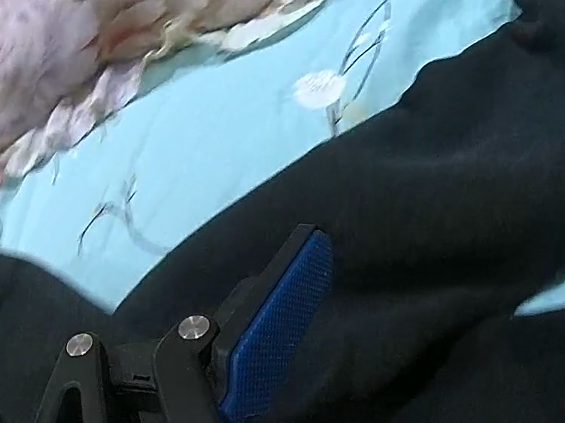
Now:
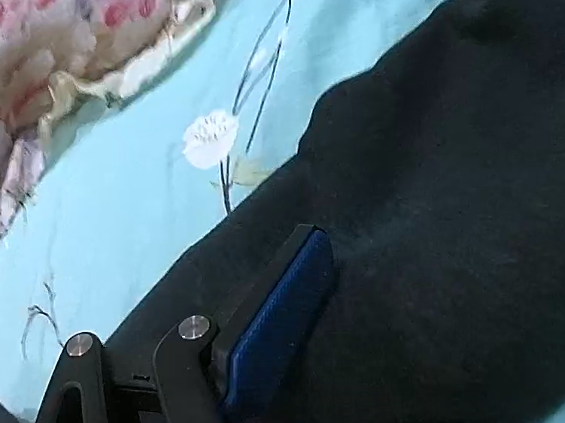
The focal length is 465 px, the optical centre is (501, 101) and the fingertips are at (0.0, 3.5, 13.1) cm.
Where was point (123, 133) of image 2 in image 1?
[228, 77]
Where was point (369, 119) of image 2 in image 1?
[454, 89]
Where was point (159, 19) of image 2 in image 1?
out of view
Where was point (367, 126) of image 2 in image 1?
[453, 94]
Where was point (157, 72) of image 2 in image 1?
[267, 36]
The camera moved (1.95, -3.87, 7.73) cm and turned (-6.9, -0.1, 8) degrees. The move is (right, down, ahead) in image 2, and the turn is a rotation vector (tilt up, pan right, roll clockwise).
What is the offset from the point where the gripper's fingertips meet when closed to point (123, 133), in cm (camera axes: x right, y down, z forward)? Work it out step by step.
Match in image 1: (228, 77)
Lens distortion: too large to triangulate
Estimated depth ≈ 18.1 cm
Right of the camera ≈ -19.6 cm
Down from the camera ≈ 1.7 cm
Offset = (right, down, depth) - fingertips = (-19.6, 1.7, 18.1) - (0.0, 3.5, 13.1) = (-19.6, -1.8, 5.0) cm
Between the fingers? no
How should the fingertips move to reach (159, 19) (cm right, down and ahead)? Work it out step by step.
Match in image 1: out of view, so can't triangulate
Estimated depth ≈ 21.9 cm
Right of the camera ≈ -20.4 cm
Down from the camera ≈ -4.9 cm
Offset = (right, down, depth) - fingertips = (-20.4, -4.9, 21.9) - (0.0, 3.5, 13.1) = (-20.4, -8.4, 8.8) cm
Between the fingers? no
